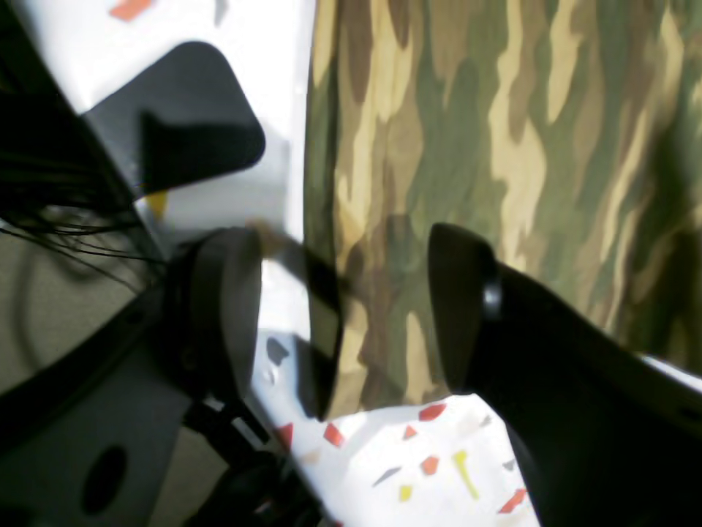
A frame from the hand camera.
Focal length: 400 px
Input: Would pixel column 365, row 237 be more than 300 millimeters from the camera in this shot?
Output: no
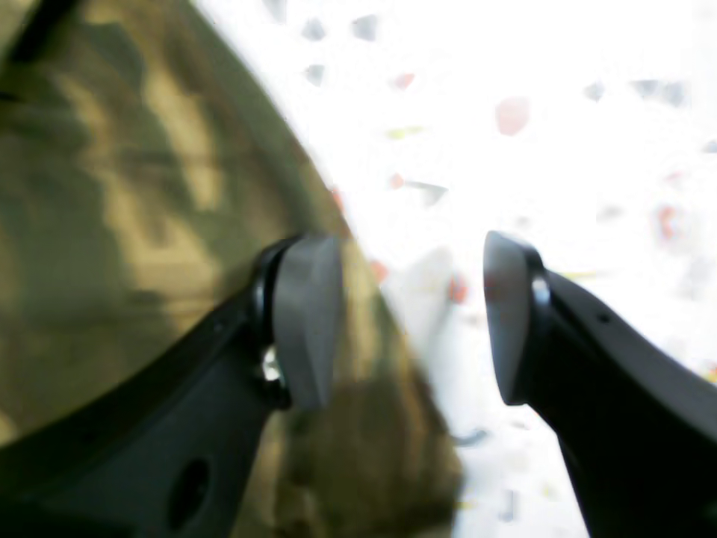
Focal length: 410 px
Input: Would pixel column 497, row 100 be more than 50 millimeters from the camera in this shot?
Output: yes
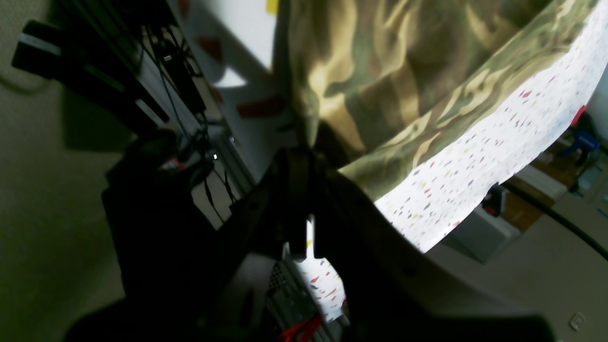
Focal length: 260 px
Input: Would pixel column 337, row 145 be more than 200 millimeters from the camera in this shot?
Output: no
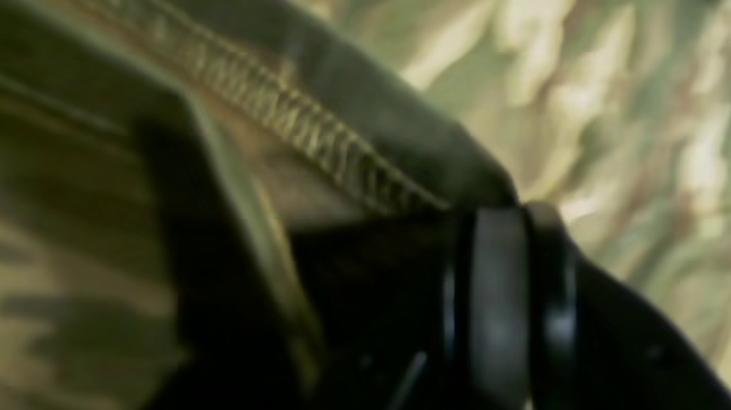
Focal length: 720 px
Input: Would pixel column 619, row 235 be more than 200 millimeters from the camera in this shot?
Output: yes
